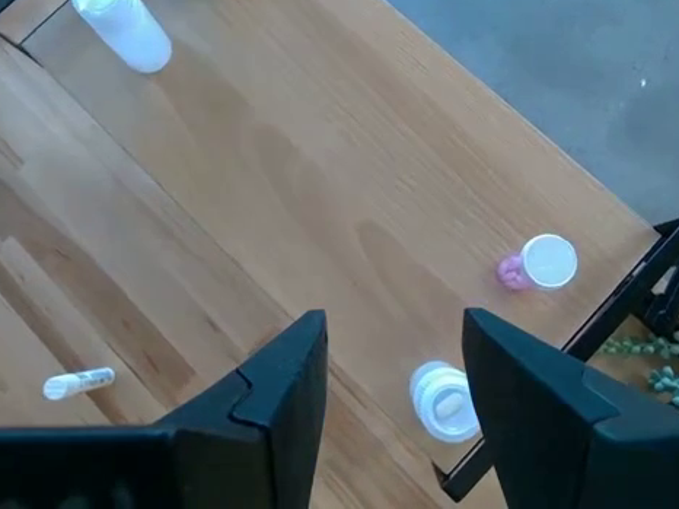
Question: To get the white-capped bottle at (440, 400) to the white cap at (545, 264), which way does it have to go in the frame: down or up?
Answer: Up

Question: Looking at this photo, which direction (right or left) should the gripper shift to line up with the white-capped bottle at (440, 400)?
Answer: Right

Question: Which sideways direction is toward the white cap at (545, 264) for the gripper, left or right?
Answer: Right

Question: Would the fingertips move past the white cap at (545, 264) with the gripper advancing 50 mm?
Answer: No

